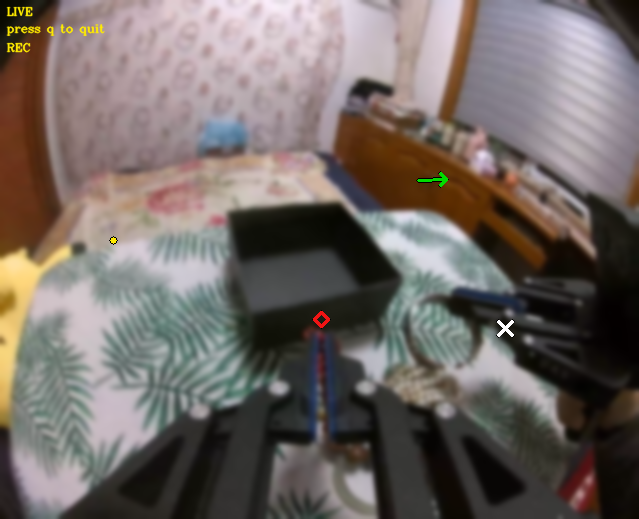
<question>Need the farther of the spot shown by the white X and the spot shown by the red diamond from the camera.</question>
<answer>The spot shown by the red diamond.</answer>
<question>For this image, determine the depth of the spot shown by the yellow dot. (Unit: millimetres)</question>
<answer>Roughly 650 millimetres.</answer>
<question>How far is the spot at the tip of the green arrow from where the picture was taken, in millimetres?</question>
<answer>Roughly 1243 millimetres.</answer>
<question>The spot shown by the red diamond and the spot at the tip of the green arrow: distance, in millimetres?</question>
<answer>Roughly 1355 millimetres.</answer>
